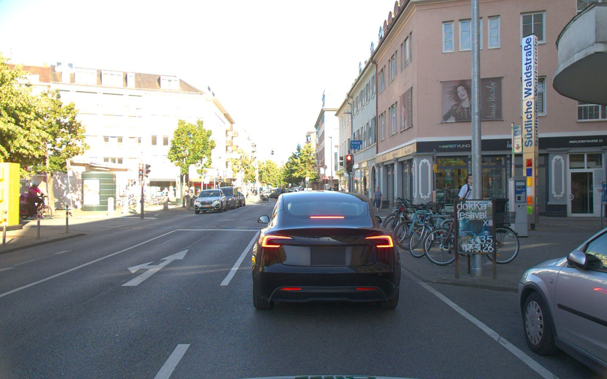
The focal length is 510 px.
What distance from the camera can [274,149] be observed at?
212ft

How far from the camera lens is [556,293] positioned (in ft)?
14.9

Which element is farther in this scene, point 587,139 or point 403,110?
point 403,110

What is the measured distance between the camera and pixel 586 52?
29.9ft

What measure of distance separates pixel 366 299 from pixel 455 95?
75.4 ft

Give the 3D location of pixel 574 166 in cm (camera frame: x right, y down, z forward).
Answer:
(1350, -96, 2590)

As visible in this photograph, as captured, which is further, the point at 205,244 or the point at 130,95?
the point at 130,95

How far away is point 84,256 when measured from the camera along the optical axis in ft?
40.0

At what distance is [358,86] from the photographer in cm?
4900

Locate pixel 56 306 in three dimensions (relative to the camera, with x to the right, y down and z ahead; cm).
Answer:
(-331, 151, 669)

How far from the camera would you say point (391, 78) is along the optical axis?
114 ft

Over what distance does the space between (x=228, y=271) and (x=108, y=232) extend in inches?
477

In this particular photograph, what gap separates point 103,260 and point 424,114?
65.3 ft

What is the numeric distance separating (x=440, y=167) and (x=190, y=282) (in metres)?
21.1

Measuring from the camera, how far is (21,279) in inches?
359

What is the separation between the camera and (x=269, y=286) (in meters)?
5.68

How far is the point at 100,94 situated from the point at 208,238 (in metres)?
70.2

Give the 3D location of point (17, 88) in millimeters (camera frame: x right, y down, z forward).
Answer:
(-11946, -3825, 20967)

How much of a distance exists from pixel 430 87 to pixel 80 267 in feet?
70.0

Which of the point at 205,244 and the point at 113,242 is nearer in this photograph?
the point at 205,244

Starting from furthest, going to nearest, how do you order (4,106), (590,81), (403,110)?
(403,110)
(4,106)
(590,81)

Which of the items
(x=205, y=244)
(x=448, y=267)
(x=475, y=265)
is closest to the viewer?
(x=475, y=265)

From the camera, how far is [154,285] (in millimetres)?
8045
